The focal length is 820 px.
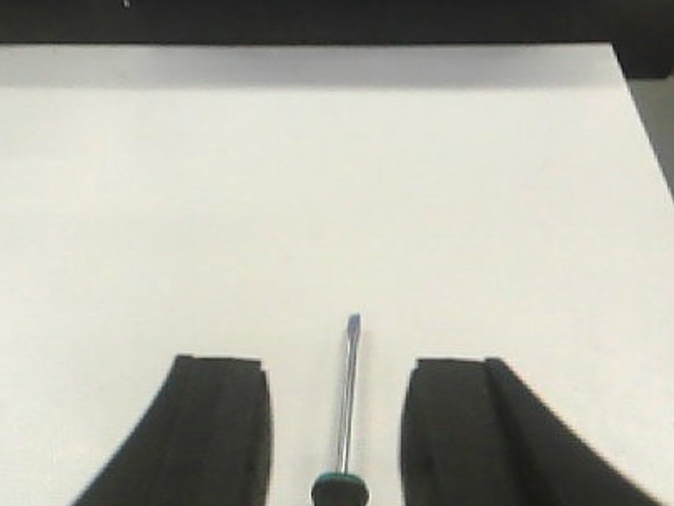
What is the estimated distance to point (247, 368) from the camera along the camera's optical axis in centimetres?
10.7

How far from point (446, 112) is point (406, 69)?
0.07m

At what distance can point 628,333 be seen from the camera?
448 mm

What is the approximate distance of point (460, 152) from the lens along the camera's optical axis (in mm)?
564

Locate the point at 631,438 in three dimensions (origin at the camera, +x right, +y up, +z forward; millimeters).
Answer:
(141, -88, 402)

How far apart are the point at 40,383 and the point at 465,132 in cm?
32.2

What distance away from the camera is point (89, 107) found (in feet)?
2.03

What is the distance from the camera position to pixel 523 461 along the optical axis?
0.09 m

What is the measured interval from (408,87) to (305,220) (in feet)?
0.54

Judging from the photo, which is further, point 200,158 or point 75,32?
point 75,32

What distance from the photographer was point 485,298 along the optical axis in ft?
1.54

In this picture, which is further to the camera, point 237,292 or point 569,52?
point 569,52

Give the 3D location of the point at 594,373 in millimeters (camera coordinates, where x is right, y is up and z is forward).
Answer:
(133, -62, 430)

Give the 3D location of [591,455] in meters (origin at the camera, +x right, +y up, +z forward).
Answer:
(0.028, -0.022, 0.092)

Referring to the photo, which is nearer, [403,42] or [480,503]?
[480,503]

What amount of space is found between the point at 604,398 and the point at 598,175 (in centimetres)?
17.9

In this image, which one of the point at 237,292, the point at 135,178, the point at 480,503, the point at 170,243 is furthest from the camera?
the point at 135,178

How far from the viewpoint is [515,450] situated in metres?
0.09

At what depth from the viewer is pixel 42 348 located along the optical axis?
0.46m

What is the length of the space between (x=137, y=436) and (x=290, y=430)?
32.6 centimetres

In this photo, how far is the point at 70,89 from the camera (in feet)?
2.08

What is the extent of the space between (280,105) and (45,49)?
0.714 ft

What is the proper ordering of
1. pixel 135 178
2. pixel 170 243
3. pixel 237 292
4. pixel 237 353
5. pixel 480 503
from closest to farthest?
pixel 480 503
pixel 237 353
pixel 237 292
pixel 170 243
pixel 135 178
